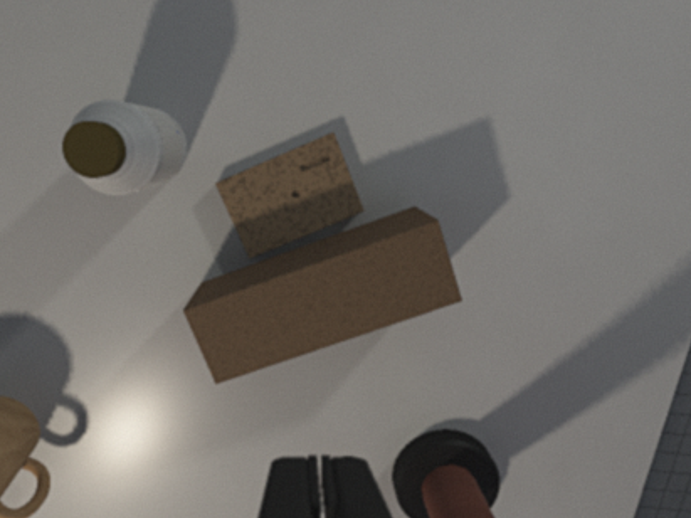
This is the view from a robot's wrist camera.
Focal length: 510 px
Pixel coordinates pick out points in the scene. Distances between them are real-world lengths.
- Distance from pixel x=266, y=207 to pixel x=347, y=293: 0.094 metres
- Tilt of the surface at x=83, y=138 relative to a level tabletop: 0 deg
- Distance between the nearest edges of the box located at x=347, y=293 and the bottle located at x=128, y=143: 0.083 metres
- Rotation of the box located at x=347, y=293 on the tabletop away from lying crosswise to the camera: 19 deg
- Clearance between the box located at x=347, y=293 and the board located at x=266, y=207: 0.007 metres
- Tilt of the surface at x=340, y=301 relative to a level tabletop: 0 deg
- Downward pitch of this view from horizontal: 76 deg
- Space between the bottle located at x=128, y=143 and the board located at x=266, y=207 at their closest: 0.028 metres
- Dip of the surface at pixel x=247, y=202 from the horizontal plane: 0 deg
